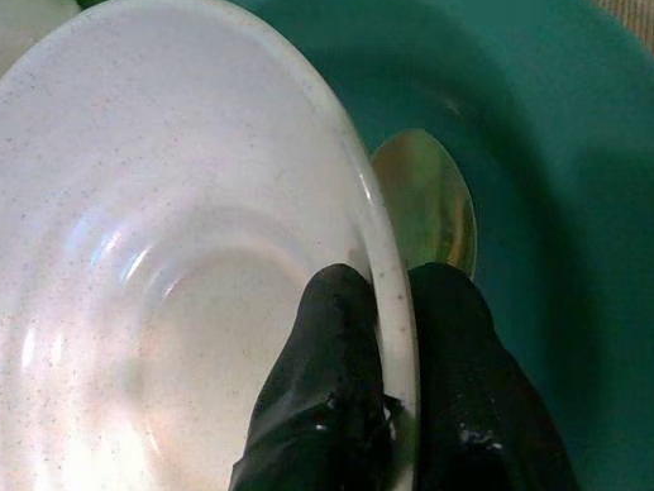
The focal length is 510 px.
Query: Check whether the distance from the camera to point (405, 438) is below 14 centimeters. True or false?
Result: True.
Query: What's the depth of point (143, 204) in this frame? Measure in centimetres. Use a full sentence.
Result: Looking through the camera, point (143, 204) is about 15.0 centimeters away.
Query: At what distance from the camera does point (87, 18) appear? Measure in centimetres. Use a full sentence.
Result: Point (87, 18) is at a depth of 12.1 centimeters.
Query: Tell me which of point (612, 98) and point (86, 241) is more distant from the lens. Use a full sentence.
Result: Of point (612, 98) and point (86, 241), the one farther from the camera is point (86, 241).
